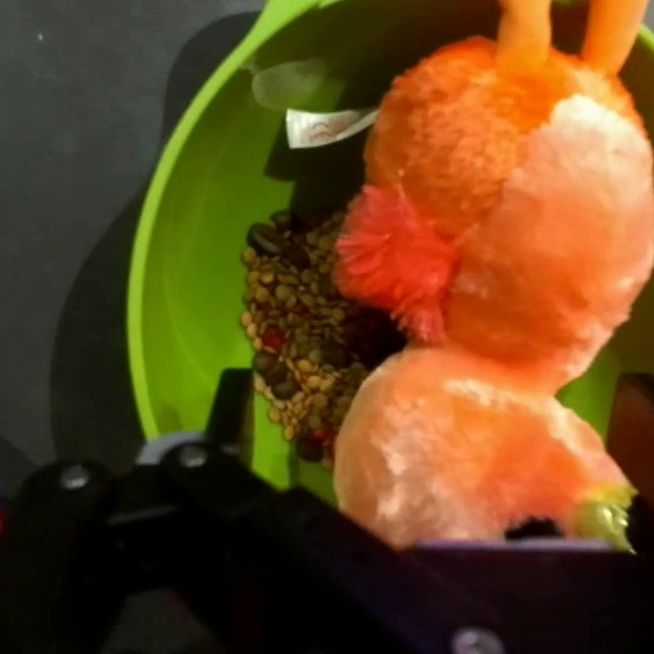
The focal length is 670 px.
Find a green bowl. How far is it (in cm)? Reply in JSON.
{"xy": [233, 175], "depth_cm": 21.3}
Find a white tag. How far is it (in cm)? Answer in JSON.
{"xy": [318, 130], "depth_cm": 21.6}
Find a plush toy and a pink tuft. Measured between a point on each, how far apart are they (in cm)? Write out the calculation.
Plush toy: at (496, 246), depth ≈ 17.1 cm
Pink tuft: at (399, 262), depth ≈ 18.6 cm
Gap across the image ≈ 2.3 cm
Depth gap = 18.6 − 17.1 = 1.5 cm
Total distance = √(gap across the image² + depth gap²) = √(2.3² + 1.5²) = 2.7 cm
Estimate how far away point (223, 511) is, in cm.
9.9
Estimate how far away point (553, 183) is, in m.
0.162
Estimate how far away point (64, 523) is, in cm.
9.7
